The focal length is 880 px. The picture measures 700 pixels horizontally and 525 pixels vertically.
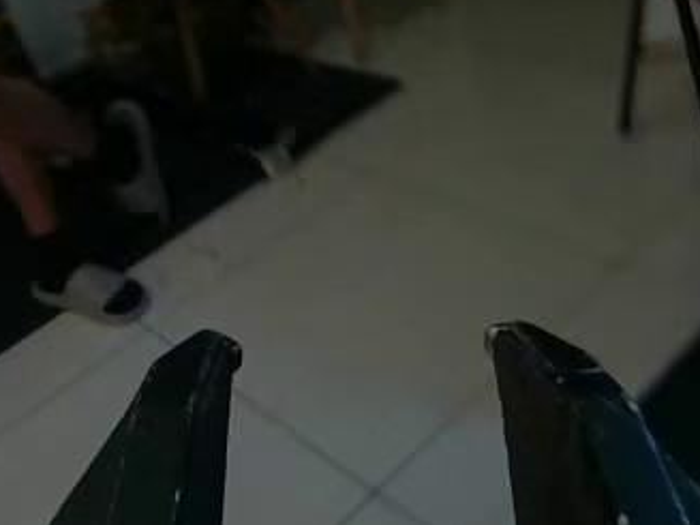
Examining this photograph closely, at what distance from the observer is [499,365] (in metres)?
0.12

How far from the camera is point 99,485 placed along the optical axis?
80 mm

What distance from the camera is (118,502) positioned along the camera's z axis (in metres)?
0.08

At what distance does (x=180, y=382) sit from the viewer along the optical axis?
0.09 metres

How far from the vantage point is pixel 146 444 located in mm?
82

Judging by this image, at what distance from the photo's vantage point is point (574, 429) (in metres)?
0.09

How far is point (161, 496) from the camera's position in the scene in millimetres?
76

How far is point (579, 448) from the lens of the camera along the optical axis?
0.08m

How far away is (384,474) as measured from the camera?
3.654 ft

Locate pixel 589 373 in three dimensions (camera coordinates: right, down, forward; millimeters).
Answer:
(25, 12, 94)
